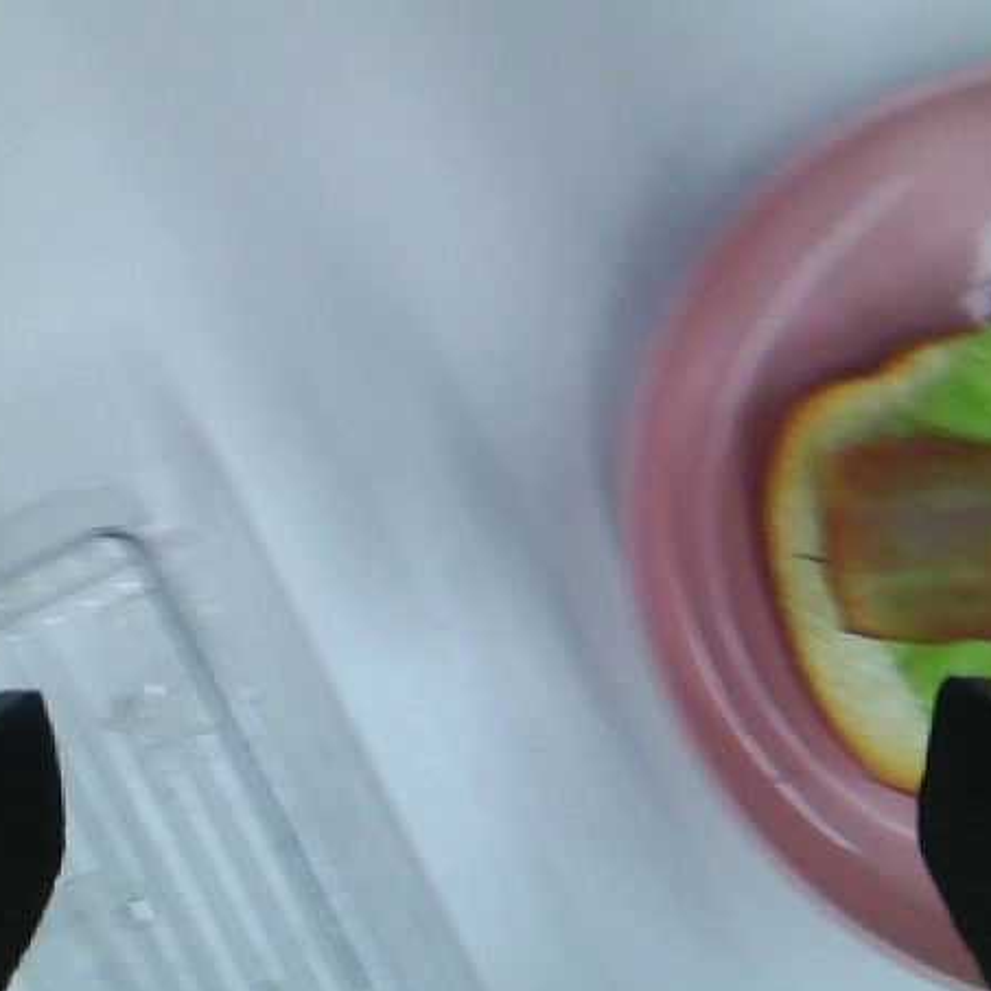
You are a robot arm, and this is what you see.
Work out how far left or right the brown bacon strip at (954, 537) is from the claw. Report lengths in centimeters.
The left/right gap between the gripper fingers and the brown bacon strip at (954, 537) measures 10 centimetres right.

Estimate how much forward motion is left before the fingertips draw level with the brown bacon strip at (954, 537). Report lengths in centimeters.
Moving straight along its axis, the tool tip reaches the level of the brown bacon strip at (954, 537) after 11 centimetres.

